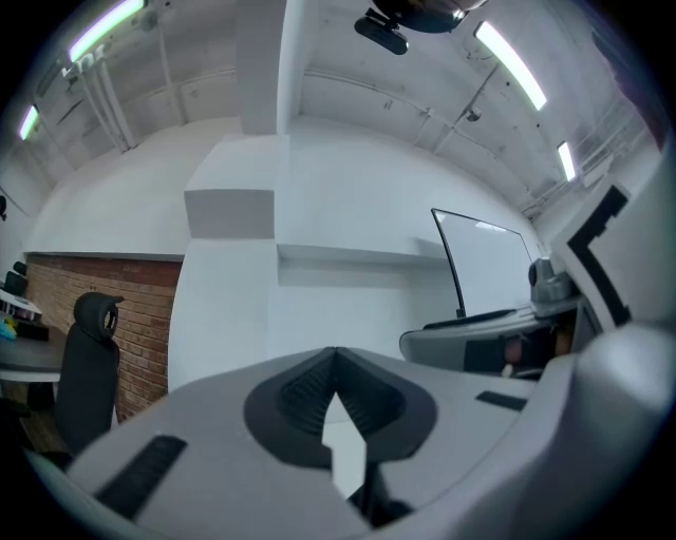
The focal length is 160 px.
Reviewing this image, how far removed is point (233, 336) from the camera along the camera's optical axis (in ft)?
1.559

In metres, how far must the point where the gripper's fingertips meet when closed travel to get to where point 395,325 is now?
0.824

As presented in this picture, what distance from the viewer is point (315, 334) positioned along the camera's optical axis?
0.717 meters

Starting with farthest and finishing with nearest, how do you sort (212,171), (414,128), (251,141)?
(414,128) → (251,141) → (212,171)

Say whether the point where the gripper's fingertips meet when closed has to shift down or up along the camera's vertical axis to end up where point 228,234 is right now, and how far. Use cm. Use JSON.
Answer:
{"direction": "up", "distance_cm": 20.3}

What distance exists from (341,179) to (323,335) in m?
0.932

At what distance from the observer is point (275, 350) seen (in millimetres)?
594

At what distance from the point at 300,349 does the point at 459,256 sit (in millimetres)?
927

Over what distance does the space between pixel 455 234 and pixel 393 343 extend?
27.76 inches

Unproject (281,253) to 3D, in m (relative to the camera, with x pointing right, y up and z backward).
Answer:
(-0.281, 0.077, -0.763)

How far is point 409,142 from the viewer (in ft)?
5.273

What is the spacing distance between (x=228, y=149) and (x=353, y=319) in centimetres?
110.8

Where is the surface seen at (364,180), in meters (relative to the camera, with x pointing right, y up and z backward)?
(0.185, 0.609, -1.007)

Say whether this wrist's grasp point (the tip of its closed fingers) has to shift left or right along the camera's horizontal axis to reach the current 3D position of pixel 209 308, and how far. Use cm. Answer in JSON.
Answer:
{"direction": "left", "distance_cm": 48.5}

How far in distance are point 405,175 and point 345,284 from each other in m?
1.096

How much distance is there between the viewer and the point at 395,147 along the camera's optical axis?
4.678 feet

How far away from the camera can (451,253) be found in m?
0.717

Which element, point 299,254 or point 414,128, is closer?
point 299,254

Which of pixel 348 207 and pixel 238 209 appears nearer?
pixel 238 209

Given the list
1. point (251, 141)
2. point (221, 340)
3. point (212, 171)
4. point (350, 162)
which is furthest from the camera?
point (350, 162)

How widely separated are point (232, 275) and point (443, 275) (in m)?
1.290

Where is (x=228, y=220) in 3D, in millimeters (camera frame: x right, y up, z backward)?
(-459, 203, -578)

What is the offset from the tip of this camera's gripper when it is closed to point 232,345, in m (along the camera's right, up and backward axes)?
(-0.373, -0.213, -0.354)

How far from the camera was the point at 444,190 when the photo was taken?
131.9cm

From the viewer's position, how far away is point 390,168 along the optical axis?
118.0 cm

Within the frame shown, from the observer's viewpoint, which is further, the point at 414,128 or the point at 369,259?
the point at 414,128

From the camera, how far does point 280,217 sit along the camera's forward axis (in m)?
0.694
